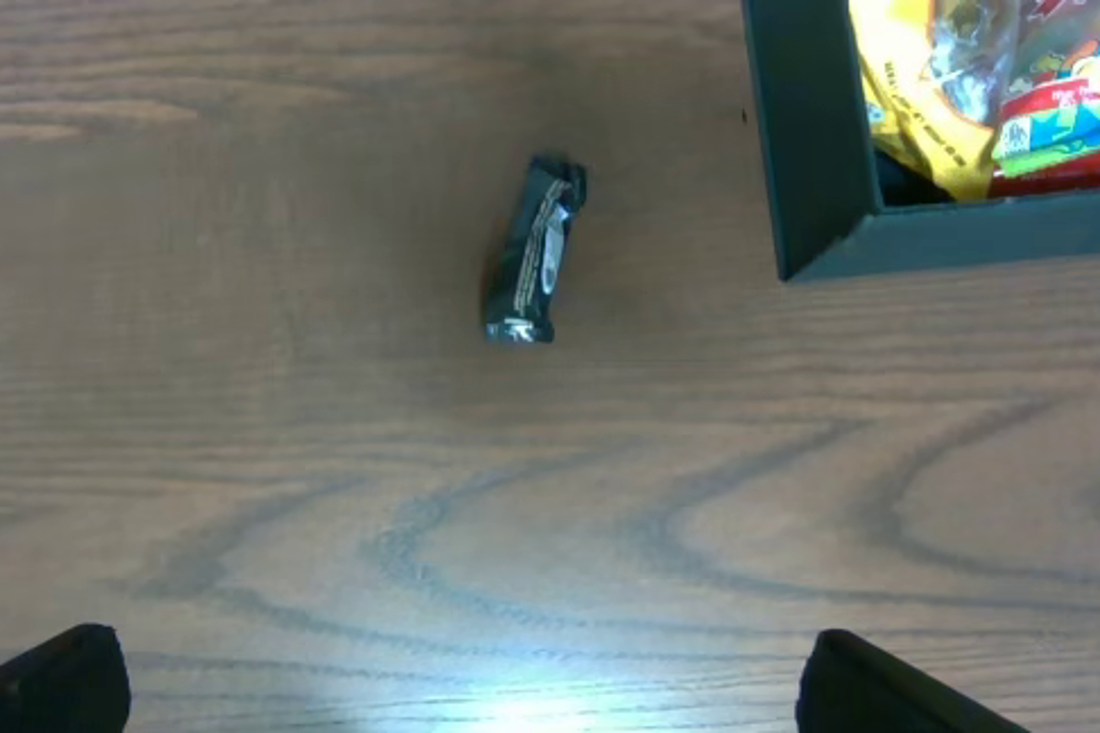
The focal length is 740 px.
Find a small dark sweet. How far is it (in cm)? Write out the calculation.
Pixel: (528, 270)
Edge pixels: (514, 343), (557, 156)
Span in the image = √((557 − 514)² + (343 − 156)²) = 192 px
Real span ≈ 8.5 cm
Distance from the camera = focal length × real span / span in the image = 740 × 8.5 / 192 = 32.8 cm
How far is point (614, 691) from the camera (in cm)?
30.9
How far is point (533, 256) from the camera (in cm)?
30.9
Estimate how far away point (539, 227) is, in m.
0.310
